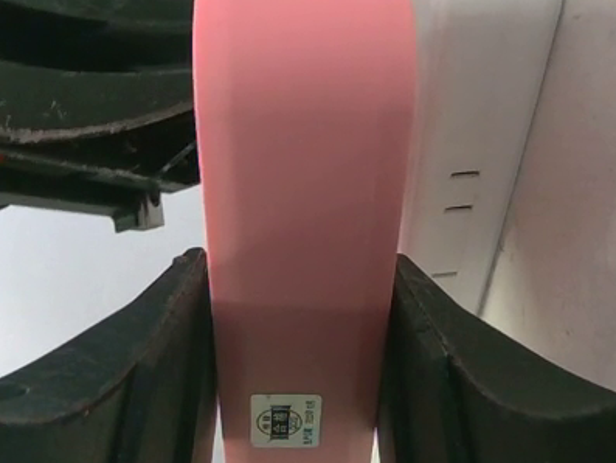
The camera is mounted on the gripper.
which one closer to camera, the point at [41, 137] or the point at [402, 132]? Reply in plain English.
That's the point at [402, 132].
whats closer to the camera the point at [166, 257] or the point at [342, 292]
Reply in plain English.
The point at [342, 292] is the nearer one.
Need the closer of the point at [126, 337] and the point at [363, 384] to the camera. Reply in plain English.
It looks like the point at [126, 337] is nearer.
